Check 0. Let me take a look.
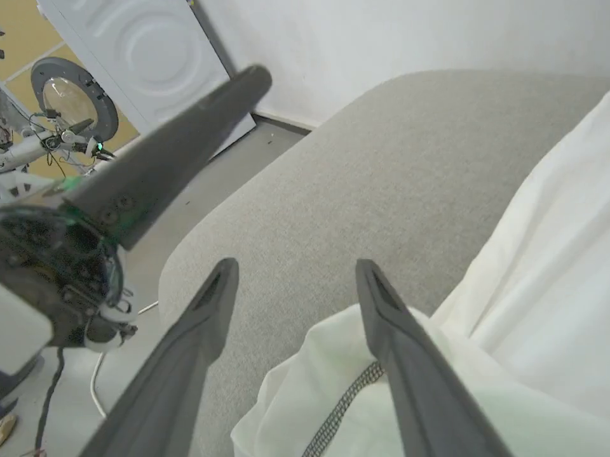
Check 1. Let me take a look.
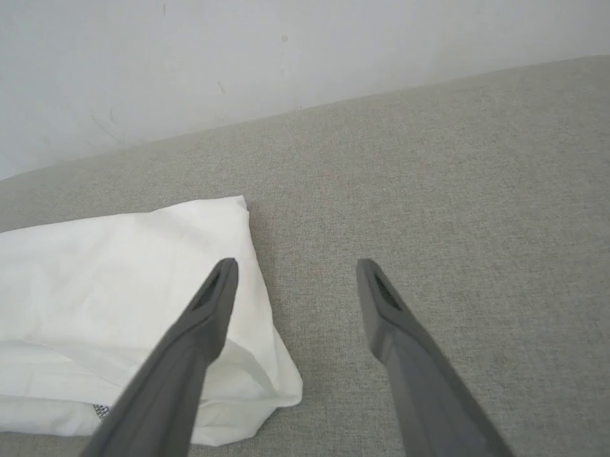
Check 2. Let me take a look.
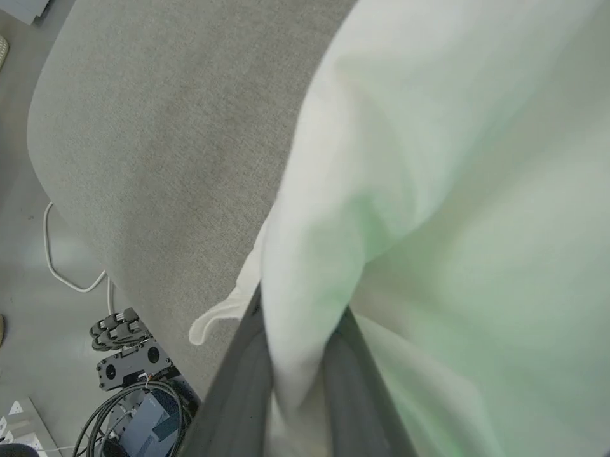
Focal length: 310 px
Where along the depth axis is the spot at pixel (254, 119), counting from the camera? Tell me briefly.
20.8 cm from the camera.
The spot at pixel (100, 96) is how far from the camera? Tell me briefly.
Estimated at 33.6 cm.
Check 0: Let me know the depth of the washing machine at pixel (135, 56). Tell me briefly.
Estimated at 131.8 cm.
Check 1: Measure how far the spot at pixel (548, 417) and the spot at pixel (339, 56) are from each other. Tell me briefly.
My estimate is 49.5 cm.
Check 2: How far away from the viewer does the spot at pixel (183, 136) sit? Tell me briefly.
Roughly 24.6 cm from the viewpoint.
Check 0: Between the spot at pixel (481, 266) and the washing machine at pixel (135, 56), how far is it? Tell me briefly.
Just about 155.9 cm.
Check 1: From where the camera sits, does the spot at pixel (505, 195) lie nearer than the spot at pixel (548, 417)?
No.
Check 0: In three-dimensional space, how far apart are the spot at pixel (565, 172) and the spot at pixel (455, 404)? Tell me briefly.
I get 25.5 cm.
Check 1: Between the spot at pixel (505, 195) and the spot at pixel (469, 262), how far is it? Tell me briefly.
I'd say 6.8 cm.
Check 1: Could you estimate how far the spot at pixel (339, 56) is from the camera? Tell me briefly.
Depth: 48.8 cm.
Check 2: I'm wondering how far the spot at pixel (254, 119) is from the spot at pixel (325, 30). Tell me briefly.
Around 6.7 cm.
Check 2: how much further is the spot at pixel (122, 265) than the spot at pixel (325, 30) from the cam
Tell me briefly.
Close to 6.7 cm.
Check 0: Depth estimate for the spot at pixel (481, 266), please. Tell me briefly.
20.5 cm.
